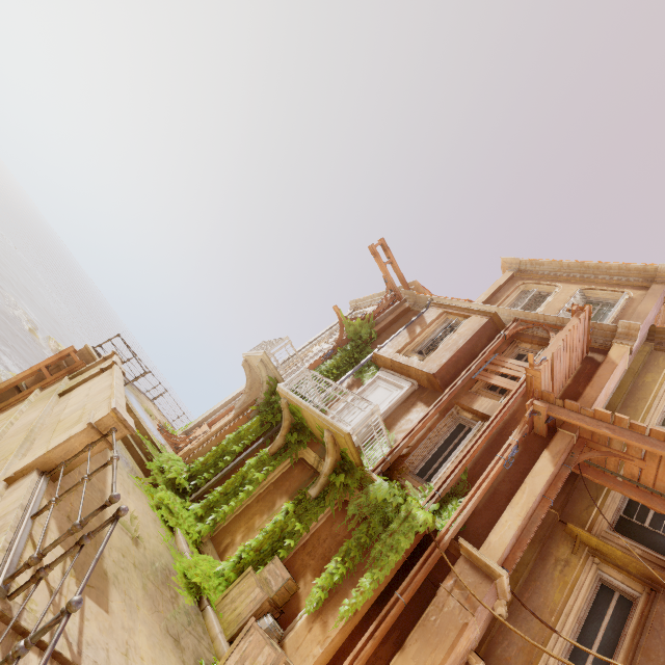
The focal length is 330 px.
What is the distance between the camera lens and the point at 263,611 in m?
6.82

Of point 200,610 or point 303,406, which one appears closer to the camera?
point 200,610

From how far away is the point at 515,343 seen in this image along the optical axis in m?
12.1

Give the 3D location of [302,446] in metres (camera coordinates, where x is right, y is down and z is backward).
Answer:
(-0.93, 3.59, -10.49)

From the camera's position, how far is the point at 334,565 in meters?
7.25

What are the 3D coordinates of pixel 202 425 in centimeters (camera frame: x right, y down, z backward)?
(-624, 445, -1591)

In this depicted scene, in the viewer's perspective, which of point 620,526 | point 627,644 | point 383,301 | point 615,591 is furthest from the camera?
point 383,301

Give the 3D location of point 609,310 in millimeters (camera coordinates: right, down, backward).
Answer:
(10176, -821, -12219)

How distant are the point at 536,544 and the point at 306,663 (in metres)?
5.79

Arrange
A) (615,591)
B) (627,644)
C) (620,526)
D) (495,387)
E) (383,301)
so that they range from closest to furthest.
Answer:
(627,644) → (615,591) → (620,526) → (495,387) → (383,301)

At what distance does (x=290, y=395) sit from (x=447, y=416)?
486cm

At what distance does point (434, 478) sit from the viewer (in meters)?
8.67

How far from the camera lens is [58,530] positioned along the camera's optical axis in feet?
13.8

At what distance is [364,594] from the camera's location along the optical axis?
646cm

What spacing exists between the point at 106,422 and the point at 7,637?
9.19 ft

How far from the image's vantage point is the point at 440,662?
557 centimetres

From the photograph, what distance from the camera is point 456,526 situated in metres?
7.25

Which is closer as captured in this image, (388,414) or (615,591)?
(615,591)

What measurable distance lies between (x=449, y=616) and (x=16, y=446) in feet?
27.3

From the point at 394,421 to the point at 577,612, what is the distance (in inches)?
227

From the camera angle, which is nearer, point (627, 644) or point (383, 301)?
point (627, 644)

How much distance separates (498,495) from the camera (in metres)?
7.83

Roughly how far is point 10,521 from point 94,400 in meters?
3.61
